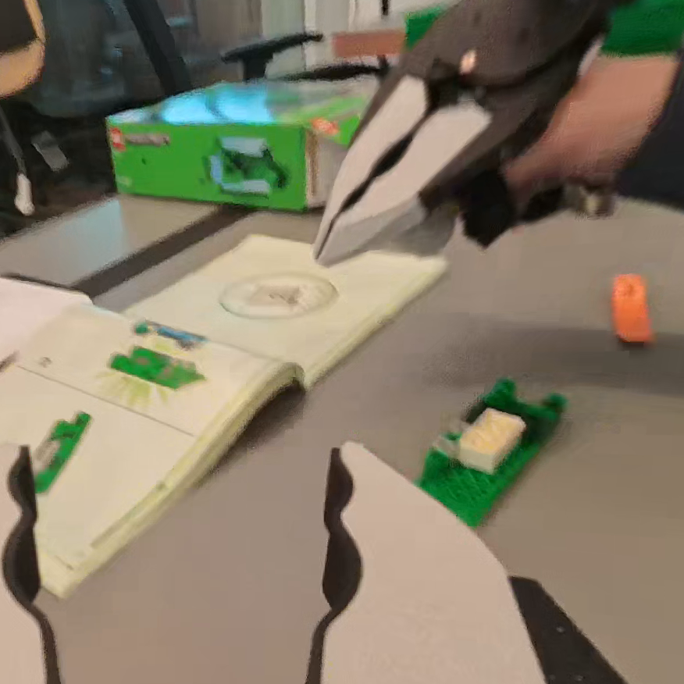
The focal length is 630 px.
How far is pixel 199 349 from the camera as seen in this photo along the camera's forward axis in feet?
1.241

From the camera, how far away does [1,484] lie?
0.096m

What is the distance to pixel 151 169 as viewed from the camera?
73.6 centimetres

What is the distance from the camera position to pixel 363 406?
366mm

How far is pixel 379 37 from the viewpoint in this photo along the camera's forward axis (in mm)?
1062

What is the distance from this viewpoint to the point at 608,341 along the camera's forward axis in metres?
0.429

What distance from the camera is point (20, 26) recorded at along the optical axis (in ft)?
1.510

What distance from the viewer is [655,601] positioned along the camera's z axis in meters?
0.250
